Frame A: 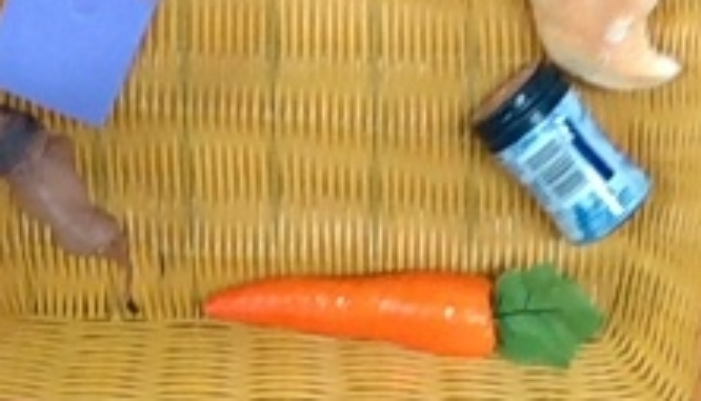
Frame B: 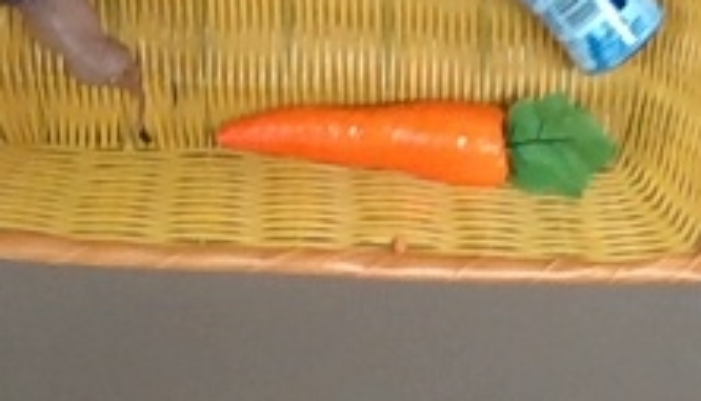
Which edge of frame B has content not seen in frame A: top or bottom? bottom
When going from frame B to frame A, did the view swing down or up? up
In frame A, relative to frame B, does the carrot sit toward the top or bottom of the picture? bottom
